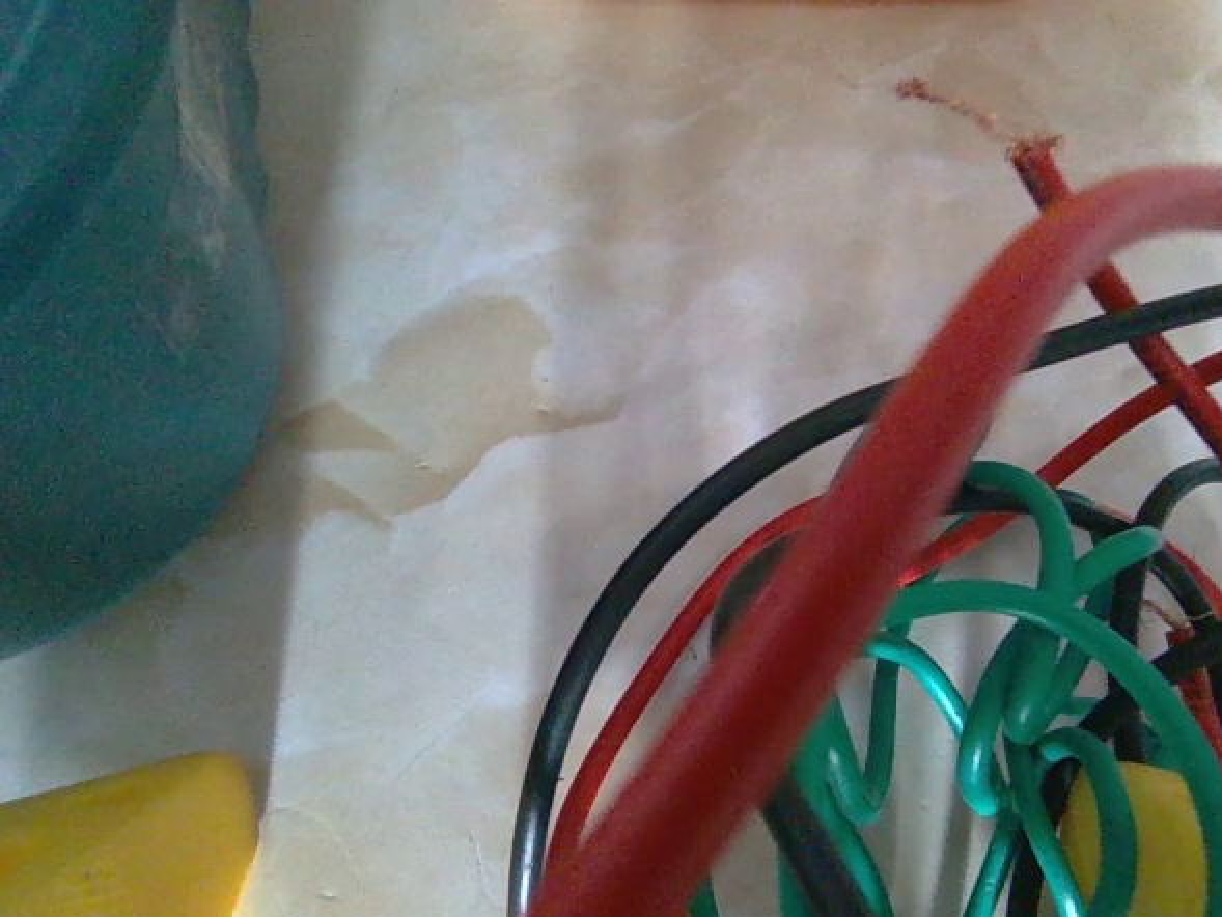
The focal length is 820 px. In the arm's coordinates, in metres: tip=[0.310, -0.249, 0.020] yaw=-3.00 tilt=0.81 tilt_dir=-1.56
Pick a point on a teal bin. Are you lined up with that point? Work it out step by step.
Teal bin: pixel (140, 301)
Where the gripper would land if it went straight down: (648, 802)
Error right in the image ≈ -0.048 m
Error up in the image ≈ 0.039 m
Image right, in the arm's axes = (cos(yaw), sin(yaw)) = (cos(-3.00), sin(-3.00)) = (-0.990, -0.141)
Image up, in the arm's axes = (-sin(yaw), cos(yaw)) = (0.141, -0.990)
Move = error right × image right + error up × image up = -0.048 × (-0.990, -0.141) + 0.039 × (0.141, -0.990) = (0.053, -0.032) m
Target = tip + move = (0.310, -0.249) + (0.053, -0.032) = (0.363, -0.281) m
Length of the move = √(0.053² + (-0.032)²) = 0.062 m
Lined up (within 0.02 m)? 0.062 ≥ 0.02, so no
